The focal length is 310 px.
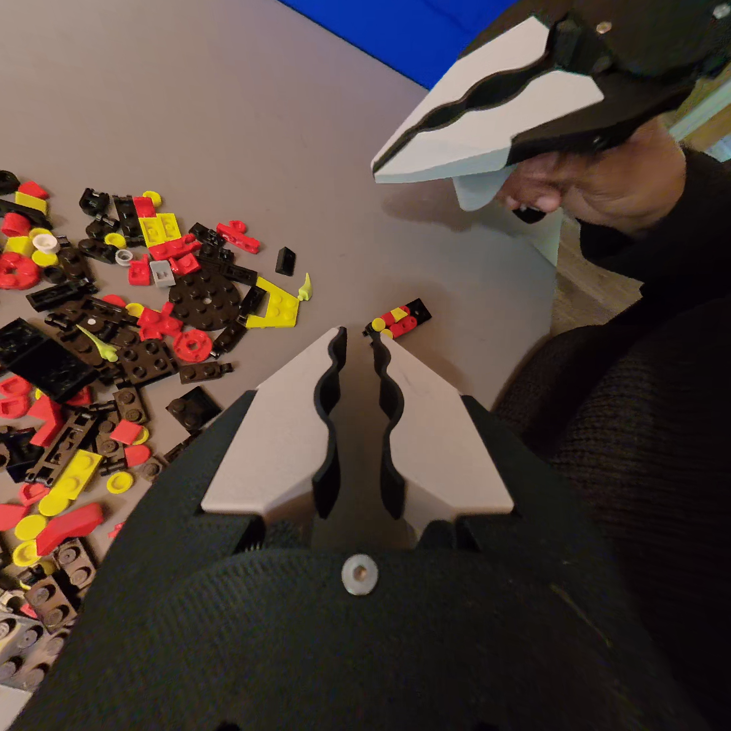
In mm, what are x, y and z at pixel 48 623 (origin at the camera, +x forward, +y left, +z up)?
(97, 100, -81)

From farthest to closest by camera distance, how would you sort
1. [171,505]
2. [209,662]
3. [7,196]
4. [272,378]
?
[7,196]
[272,378]
[171,505]
[209,662]

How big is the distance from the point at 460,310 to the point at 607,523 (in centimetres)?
14.7

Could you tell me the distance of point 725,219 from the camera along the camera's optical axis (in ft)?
0.653

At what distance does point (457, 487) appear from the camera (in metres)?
0.068

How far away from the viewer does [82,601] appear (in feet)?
0.344

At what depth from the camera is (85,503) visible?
11.5 cm

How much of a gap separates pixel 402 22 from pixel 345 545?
0.392m

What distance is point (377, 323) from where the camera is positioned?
0.182 m

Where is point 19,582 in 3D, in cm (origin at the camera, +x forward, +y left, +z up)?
(9.8, 11.1, -7.0)

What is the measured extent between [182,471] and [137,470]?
72mm

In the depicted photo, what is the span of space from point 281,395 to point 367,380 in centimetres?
8.8

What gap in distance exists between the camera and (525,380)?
0.217 m

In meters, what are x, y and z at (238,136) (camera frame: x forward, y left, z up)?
(0.196, 0.081, 0.146)

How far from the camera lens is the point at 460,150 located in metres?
0.144

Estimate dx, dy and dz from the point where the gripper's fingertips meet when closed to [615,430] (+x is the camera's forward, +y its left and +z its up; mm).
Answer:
(4, -127, -48)

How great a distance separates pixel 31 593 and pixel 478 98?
268 millimetres

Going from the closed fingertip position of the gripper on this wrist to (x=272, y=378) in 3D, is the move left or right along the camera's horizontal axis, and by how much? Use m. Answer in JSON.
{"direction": "left", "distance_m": 0.032}

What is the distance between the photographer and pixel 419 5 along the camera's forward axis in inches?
9.68

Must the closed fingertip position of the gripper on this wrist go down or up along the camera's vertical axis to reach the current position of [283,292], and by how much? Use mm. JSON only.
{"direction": "up", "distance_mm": 26}

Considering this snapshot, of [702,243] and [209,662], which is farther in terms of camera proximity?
[702,243]

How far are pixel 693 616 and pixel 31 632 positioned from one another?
225mm

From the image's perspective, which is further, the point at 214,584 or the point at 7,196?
the point at 7,196

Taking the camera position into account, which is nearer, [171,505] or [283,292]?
[171,505]

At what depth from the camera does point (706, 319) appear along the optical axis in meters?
0.171

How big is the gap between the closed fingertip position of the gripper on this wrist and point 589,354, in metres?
0.167

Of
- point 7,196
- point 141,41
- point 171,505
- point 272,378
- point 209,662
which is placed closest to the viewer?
point 209,662
